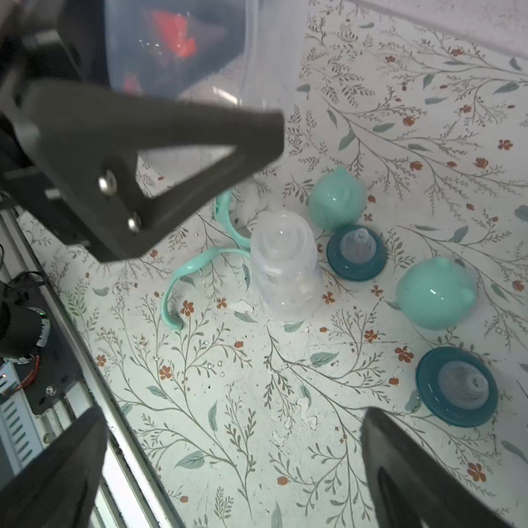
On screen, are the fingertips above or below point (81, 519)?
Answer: Above.
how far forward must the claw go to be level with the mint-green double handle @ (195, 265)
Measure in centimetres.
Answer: 28.6 cm.
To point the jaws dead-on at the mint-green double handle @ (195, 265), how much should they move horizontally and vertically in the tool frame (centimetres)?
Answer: Left 5.5 cm, down 9.5 cm.
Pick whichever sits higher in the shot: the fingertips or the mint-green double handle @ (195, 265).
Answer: The mint-green double handle @ (195, 265).
